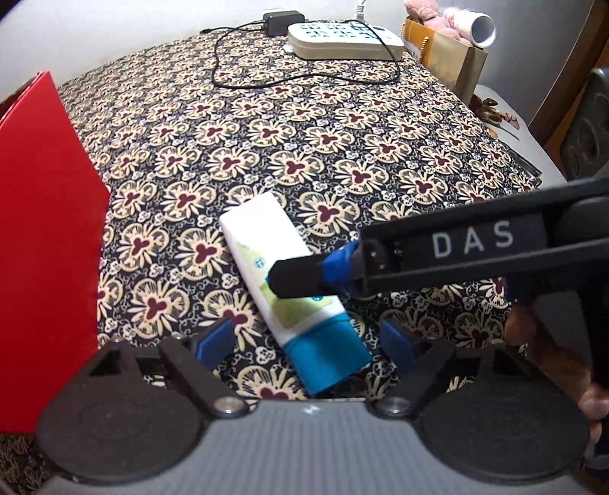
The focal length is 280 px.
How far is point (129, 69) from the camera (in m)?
0.313
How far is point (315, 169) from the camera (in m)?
0.217
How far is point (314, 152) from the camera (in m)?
0.226
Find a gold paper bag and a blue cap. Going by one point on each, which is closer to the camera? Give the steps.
Gold paper bag: pixel (453, 61), depth ≈ 33.5 cm
Blue cap: pixel (328, 353), depth ≈ 13.2 cm
Depths: 13.2 < 33.5
Closer: blue cap
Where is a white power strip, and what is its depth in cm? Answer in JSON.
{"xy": [343, 42], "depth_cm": 30.3}
